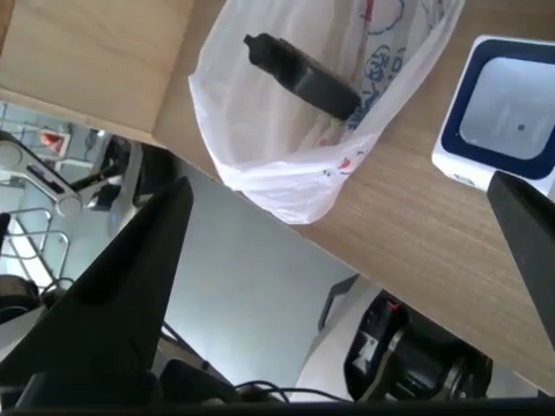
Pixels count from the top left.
Prompt: Locate the bag and estimate the distance from the camera (mm).
Response: (285,173), 348mm

Prompt: Which sits closer to the camera, the surface at (147,305) or the surface at (332,88), in this frame?
Response: The surface at (147,305).

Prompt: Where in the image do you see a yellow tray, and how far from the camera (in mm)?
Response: I can't answer that: there isn't a yellow tray in the photo.

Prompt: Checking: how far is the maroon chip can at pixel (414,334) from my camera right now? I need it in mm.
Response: I don't see a maroon chip can.

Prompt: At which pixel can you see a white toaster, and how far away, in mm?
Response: The camera can't see the white toaster from here.

